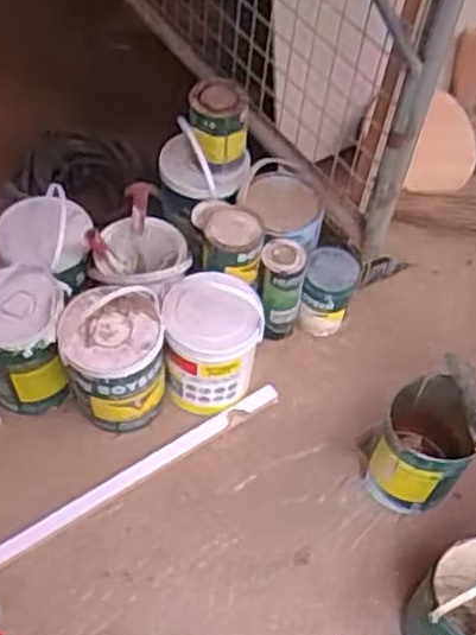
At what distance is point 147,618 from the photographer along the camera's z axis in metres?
1.211

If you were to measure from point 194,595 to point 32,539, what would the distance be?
0.295 meters

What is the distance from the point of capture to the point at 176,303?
1.334 m

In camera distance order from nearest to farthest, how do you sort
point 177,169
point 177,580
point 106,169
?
point 177,580
point 177,169
point 106,169

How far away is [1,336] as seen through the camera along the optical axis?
1.260 meters

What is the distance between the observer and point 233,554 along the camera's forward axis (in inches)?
50.67

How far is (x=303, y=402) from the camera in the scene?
147.2 cm

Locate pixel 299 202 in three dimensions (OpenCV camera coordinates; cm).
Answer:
(11.0, -20.1, 149.6)

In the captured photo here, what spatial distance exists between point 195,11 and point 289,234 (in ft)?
1.932

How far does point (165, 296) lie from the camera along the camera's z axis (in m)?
1.341

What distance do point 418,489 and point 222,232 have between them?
54.6cm

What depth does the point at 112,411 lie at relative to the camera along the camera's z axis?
1.357 m

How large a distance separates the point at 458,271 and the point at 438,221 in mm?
116

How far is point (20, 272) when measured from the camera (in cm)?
134.2

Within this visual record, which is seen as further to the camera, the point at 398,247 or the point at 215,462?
the point at 398,247

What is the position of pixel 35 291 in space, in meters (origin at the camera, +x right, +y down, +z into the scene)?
(-0.340, -0.039, 1.315)

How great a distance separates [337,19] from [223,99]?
0.224 m

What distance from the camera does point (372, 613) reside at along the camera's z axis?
4.067 ft

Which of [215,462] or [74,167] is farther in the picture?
[74,167]

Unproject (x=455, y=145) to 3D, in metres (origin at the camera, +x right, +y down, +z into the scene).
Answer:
(0.448, -0.345, 1.738)

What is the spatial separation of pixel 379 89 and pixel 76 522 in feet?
2.868

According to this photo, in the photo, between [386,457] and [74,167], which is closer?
[386,457]

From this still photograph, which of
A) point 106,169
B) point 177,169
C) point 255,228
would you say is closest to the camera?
point 255,228
